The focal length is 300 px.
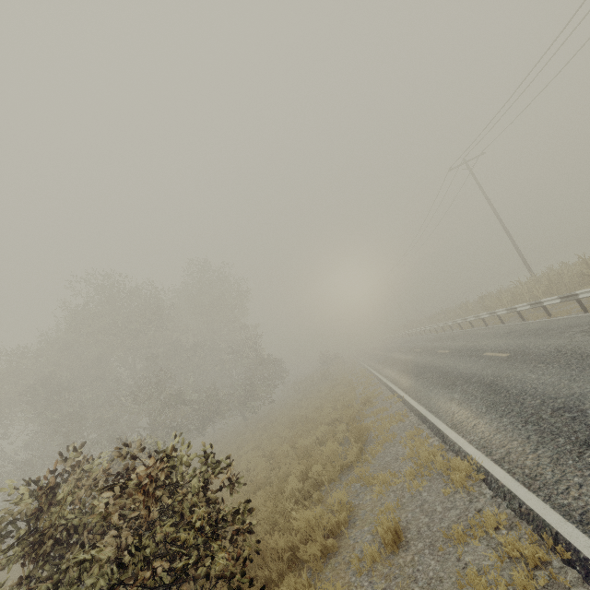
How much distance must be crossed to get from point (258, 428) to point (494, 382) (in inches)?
686

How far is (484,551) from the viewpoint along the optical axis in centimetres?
378

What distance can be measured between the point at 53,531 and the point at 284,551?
12.9ft

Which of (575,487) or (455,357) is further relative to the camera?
(455,357)

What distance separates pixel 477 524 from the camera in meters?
4.13

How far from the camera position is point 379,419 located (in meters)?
11.1

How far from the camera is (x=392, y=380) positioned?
16531 millimetres

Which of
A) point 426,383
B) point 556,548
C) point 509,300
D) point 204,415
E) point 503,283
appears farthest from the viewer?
point 503,283

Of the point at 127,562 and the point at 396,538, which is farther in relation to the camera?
the point at 396,538

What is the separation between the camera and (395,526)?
15.4 ft

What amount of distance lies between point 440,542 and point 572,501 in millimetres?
1797

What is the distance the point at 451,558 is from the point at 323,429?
861 cm

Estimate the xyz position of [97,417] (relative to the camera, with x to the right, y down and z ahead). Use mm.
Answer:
(-15323, 9465, 22859)

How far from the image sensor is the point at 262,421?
26562 millimetres

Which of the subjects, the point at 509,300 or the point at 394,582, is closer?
the point at 394,582

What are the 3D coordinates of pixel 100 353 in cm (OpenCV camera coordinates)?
(-1655, 497, 2505)

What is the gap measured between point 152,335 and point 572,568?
2654cm

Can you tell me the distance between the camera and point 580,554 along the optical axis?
3.06m

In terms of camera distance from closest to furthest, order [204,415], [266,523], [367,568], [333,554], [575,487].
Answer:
[575,487], [367,568], [333,554], [266,523], [204,415]

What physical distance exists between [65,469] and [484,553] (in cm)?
760

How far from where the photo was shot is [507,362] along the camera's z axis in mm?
9547
